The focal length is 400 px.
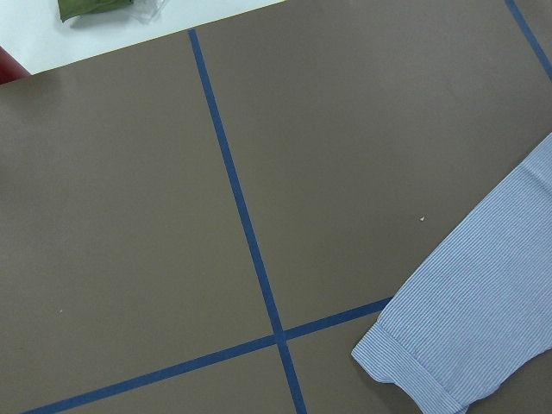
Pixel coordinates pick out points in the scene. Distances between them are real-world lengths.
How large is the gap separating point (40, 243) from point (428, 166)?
1.474ft

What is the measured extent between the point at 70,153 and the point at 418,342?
1.466 ft

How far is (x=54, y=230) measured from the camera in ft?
1.502

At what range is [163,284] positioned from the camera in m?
0.436

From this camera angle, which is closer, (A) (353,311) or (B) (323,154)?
(A) (353,311)

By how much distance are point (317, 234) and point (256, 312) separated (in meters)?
0.107

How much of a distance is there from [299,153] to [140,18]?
334mm

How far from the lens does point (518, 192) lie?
17.40 inches

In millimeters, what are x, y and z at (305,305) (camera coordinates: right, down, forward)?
(31, 102, 423)

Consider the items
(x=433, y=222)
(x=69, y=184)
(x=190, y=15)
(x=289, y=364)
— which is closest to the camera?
(x=289, y=364)

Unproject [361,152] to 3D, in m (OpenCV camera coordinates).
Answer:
(0.099, -0.066, 0.464)

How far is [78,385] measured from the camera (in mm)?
412

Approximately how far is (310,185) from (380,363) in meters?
0.201

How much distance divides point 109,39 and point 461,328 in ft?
1.946

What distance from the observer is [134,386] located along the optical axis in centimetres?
41.0

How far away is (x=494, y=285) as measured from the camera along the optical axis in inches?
16.35

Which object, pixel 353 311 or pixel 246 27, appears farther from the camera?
pixel 246 27

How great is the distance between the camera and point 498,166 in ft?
1.484

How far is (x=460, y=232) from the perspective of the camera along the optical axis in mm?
432

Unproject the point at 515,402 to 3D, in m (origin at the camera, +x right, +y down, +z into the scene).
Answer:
(0.234, 0.189, 0.390)

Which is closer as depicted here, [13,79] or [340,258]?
[340,258]

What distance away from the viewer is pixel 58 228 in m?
0.458

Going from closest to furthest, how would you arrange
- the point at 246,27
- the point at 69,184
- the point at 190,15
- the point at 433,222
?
the point at 433,222 → the point at 69,184 → the point at 246,27 → the point at 190,15
